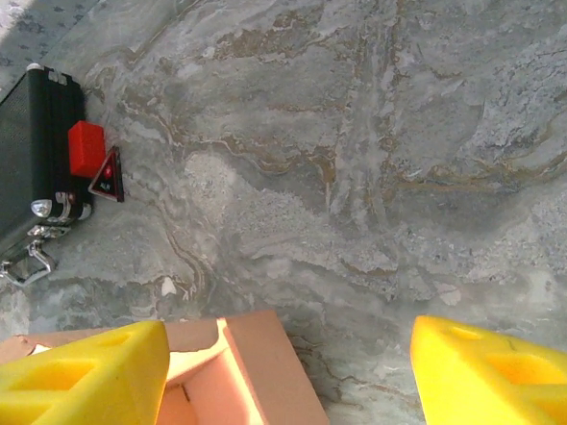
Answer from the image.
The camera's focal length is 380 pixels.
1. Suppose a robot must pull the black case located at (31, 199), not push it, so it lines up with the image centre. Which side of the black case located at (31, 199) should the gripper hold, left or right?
Right
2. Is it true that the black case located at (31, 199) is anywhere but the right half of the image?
Yes
